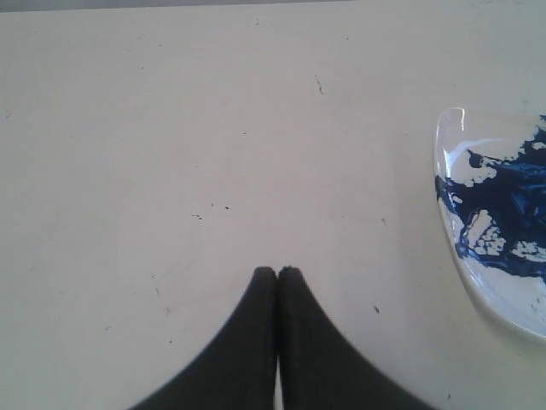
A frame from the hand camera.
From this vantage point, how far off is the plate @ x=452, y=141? 14.1 inches
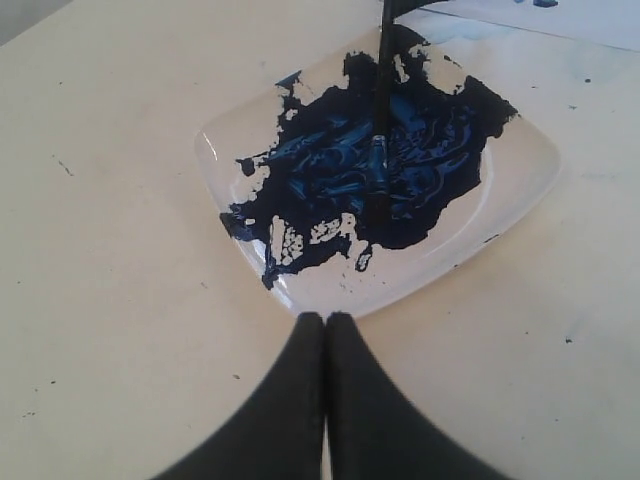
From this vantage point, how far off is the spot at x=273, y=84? 19.2 inches
